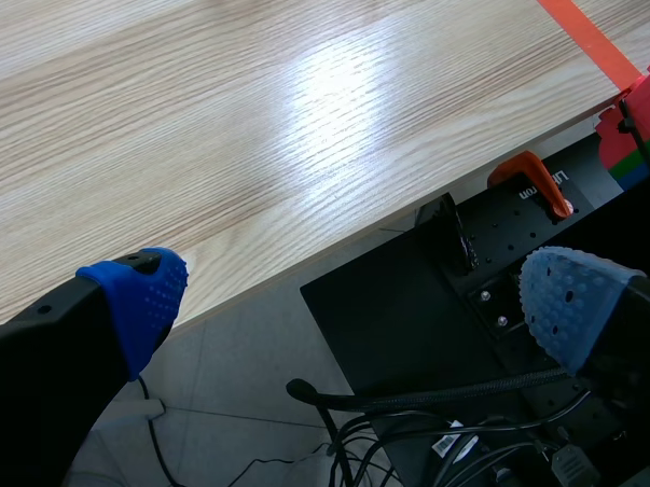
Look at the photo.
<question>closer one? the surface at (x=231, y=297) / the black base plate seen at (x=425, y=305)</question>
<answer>The surface at (x=231, y=297).</answer>
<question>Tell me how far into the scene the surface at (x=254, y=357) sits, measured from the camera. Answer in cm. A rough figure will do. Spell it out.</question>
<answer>Ninety centimetres.</answer>
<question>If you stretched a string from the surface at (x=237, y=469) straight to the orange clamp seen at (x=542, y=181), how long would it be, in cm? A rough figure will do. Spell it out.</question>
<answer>Seventy-six centimetres.</answer>
